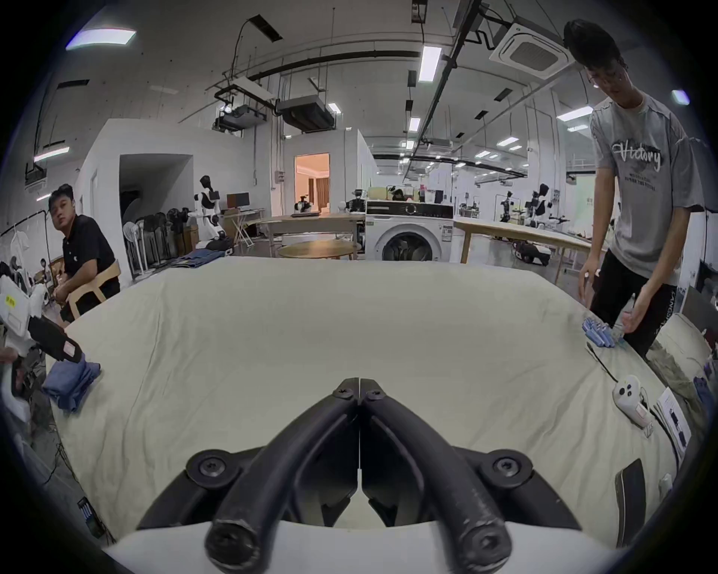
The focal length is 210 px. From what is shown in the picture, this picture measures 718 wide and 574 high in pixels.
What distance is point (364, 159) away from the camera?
6.340 m

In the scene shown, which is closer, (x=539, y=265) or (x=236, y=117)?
(x=539, y=265)

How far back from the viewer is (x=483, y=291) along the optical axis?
637mm

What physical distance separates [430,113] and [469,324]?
6745 millimetres

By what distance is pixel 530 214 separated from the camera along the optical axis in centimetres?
355.2

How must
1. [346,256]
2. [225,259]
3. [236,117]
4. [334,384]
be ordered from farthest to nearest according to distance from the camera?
[236,117] → [346,256] → [225,259] → [334,384]

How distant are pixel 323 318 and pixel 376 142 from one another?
8490 mm

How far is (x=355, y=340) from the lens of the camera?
41.2 cm

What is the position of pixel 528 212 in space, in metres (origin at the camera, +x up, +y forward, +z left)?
(1.804, 3.884, -4.110)

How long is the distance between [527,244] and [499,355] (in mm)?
4073

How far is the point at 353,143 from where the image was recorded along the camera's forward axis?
5267 mm

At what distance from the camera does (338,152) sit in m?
5.400

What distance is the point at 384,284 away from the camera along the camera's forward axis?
695 millimetres

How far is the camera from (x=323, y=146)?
17.601 ft

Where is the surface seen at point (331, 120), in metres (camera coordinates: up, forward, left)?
(4.810, 4.904, 0.789)

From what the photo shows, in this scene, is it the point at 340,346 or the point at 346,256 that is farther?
the point at 346,256

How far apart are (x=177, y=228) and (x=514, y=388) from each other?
17.209 feet

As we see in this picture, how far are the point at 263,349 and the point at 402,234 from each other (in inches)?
46.36

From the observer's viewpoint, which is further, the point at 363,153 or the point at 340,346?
the point at 363,153

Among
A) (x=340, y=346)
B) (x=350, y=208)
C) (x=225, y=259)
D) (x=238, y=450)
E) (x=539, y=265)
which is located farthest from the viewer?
(x=539, y=265)

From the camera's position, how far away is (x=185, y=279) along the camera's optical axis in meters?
0.719

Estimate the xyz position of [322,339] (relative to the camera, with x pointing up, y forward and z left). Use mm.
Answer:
(-104, 414, 73)

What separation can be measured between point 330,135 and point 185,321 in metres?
6.613
